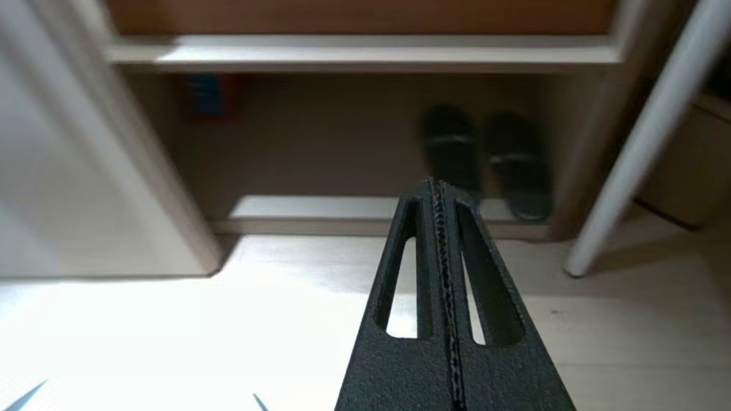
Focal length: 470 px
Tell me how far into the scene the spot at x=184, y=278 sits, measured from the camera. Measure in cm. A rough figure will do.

91 centimeters

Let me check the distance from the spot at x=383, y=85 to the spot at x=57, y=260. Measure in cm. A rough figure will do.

74 centimeters

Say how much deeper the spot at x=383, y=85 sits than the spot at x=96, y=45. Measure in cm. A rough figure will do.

51 centimeters

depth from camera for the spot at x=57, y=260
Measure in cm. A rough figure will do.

87 centimeters

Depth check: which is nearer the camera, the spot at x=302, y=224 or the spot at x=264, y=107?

The spot at x=302, y=224

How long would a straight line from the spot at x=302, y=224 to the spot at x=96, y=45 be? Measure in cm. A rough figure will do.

46 centimeters

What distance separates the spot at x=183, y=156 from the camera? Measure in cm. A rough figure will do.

102 centimeters

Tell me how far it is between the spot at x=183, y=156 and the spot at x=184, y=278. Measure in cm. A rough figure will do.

27 centimeters

